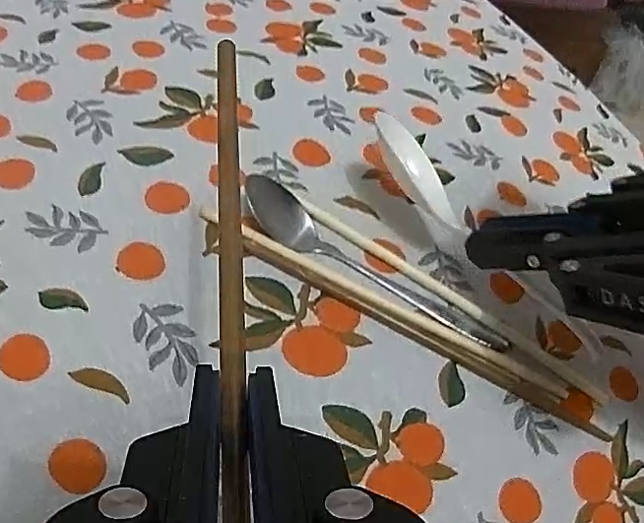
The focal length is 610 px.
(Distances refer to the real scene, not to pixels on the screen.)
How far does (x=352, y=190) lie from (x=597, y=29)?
1.091m

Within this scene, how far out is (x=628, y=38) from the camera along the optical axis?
1.509 m

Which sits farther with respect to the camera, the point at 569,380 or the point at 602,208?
the point at 569,380

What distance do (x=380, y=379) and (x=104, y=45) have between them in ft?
0.870

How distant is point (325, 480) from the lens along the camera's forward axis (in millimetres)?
90

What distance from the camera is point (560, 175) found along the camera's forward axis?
0.386 meters

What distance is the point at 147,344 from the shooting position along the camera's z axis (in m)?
0.230

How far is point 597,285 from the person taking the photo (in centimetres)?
19.4

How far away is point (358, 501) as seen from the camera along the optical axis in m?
0.083

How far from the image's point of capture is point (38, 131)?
0.940 feet

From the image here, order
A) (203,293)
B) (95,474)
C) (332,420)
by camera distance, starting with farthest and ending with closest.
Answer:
1. (203,293)
2. (332,420)
3. (95,474)

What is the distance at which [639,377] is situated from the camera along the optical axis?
0.291 metres

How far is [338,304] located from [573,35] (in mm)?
1094

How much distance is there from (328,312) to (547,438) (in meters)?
0.116

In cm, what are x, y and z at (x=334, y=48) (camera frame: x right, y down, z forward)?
(1.1, -15.0, 41.1)

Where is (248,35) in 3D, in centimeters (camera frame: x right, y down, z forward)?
(-4.8, -15.5, 39.5)

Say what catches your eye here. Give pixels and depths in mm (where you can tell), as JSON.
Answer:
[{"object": "dark brown chopstick", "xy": [227, 195]}, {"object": "orange-print cloth", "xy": [37, 38], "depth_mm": 337}]

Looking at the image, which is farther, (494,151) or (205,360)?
(494,151)
